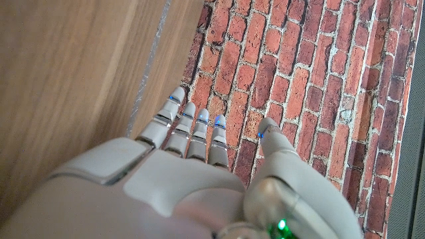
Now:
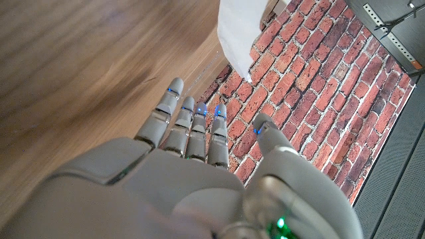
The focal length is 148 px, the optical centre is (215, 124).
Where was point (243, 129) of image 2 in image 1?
[253, 73]
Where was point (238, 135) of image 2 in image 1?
[249, 83]
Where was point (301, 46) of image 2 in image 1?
out of view
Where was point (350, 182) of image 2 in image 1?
[398, 79]
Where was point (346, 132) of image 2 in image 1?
[374, 23]
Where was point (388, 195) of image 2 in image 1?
out of view
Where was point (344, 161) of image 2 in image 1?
[384, 57]
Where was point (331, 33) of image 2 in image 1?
out of view
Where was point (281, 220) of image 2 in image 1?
moved
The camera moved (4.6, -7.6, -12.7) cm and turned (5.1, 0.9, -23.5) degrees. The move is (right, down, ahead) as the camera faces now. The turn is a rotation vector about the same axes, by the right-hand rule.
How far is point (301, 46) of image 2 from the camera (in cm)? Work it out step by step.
In image 1: out of view, so can't triangulate
Depth by eye ≈ 75.0 cm
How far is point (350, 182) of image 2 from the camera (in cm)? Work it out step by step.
In image 1: (398, 79)
Lens distortion: small, but non-square pixels can throw off triangulation
Depth by eye ≈ 72.0 cm
